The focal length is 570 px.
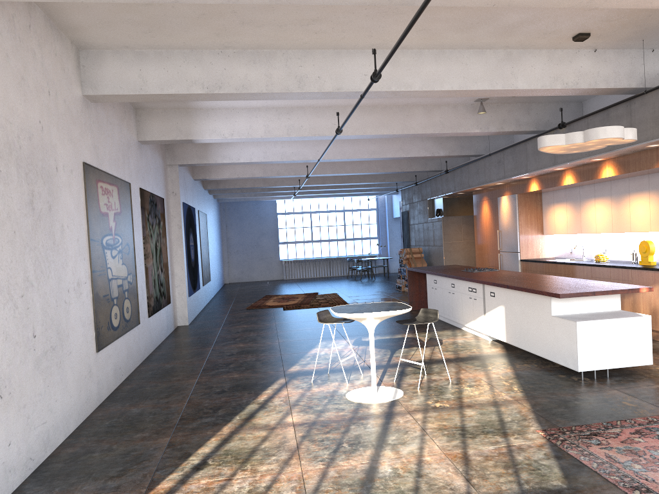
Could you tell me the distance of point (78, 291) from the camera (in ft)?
19.2

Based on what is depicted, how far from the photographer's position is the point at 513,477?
12.8 feet

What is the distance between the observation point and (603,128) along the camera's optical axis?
6.33 meters

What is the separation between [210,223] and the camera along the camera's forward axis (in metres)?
19.3

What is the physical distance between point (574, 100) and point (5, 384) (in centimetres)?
973

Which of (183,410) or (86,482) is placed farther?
(183,410)

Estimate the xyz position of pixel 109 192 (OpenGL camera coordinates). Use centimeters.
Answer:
(-312, 85, -726)

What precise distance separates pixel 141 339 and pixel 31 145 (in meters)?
4.41

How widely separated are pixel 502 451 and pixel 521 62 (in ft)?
16.3

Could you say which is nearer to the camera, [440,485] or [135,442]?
[440,485]

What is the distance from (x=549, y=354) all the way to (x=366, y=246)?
19.6m

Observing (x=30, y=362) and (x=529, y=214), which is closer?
(x=30, y=362)

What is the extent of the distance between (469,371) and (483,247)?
299 inches

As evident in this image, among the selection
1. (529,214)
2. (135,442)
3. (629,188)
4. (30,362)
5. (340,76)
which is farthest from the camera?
(529,214)

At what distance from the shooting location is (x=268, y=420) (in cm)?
544

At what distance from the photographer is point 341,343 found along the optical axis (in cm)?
922

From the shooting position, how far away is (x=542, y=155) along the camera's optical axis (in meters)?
9.96

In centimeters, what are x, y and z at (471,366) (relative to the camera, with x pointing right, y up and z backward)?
(148, -135, -716)

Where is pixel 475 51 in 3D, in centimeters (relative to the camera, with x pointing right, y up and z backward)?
(151, 260, -711)

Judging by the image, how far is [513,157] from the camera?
11.1 metres

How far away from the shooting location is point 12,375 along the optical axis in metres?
4.23

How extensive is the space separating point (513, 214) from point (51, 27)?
368 inches

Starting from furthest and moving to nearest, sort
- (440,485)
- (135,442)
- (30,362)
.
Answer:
(135,442)
(30,362)
(440,485)
